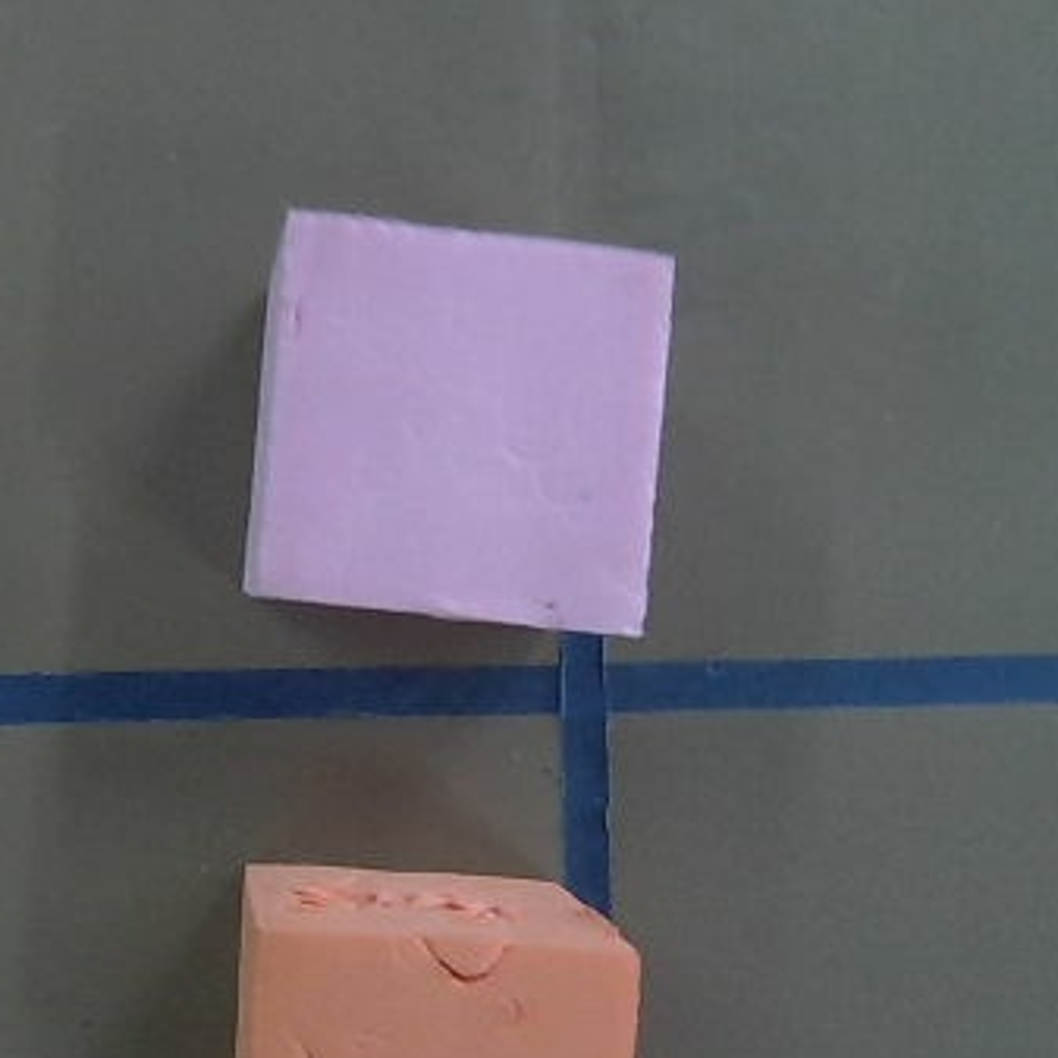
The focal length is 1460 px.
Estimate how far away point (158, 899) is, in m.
0.271
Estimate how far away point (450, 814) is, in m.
0.276
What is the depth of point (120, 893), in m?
0.270
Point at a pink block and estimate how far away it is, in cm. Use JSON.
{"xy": [463, 381], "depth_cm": 21.7}
